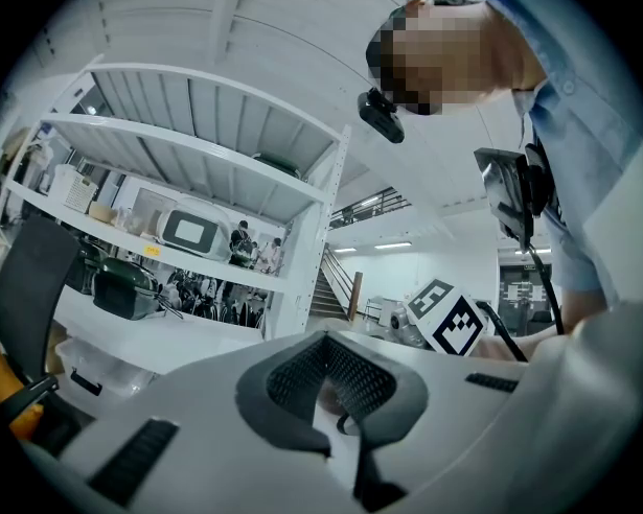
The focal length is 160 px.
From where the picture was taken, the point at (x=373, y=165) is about 182.2 centimeters away.
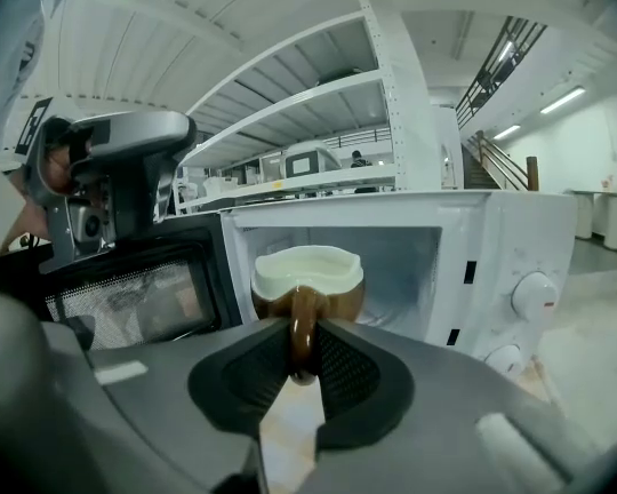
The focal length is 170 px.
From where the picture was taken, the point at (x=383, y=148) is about 418.5 centimeters away.
